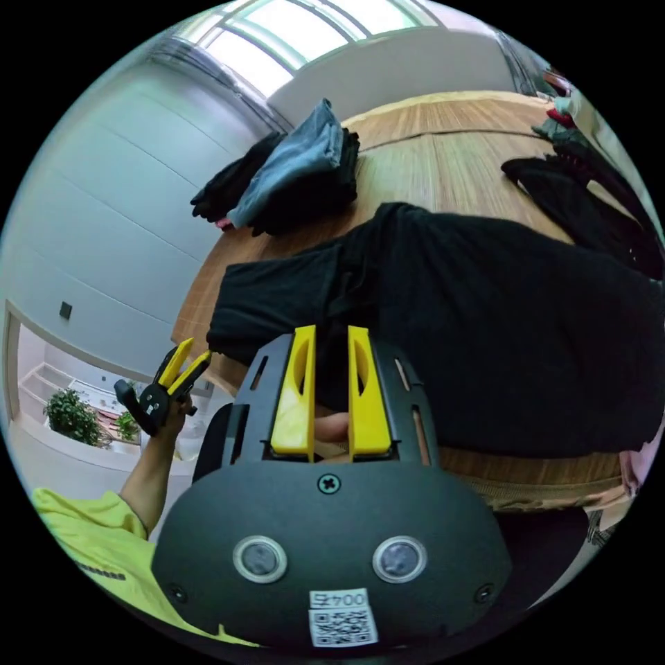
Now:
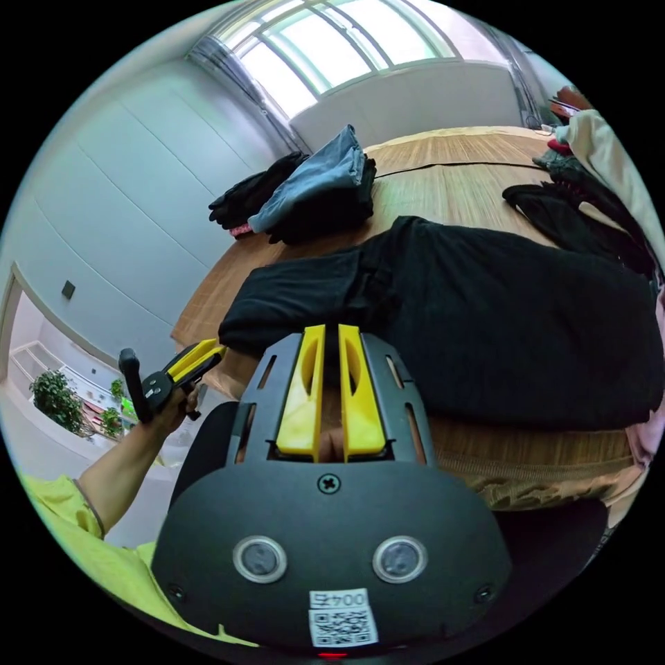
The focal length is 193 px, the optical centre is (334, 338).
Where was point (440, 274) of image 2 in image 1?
[429, 276]
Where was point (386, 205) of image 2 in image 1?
[372, 183]
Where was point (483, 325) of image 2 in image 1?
[476, 340]
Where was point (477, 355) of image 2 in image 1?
[466, 375]
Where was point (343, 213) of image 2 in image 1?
[325, 198]
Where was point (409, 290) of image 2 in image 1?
[394, 295]
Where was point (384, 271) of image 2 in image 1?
[367, 271]
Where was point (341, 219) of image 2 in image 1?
[323, 206]
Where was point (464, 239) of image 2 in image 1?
[457, 230]
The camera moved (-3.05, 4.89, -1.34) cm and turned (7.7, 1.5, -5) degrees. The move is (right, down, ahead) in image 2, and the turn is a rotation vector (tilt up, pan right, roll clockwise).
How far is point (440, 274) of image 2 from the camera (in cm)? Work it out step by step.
Same point in image 1: (429, 276)
Lens distortion: too large to triangulate
Estimated depth: about 22.2 cm
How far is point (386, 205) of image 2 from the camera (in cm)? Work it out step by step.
Same point in image 1: (372, 183)
Lens distortion: too large to triangulate
Estimated depth: about 46.3 cm
